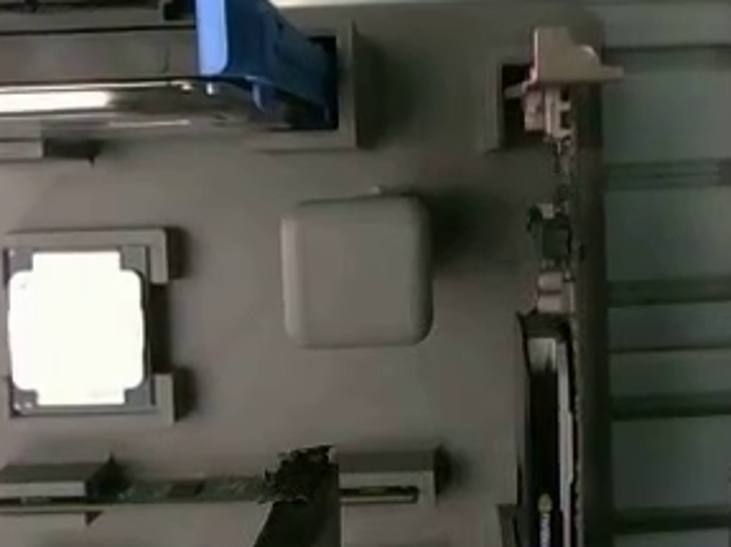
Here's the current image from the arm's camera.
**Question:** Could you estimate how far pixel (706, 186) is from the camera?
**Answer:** 330 millimeters.

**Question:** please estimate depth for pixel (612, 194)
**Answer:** 334 millimeters.

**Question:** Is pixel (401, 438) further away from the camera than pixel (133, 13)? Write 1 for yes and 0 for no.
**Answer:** 1

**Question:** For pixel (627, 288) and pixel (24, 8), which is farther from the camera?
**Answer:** Pixel (627, 288).

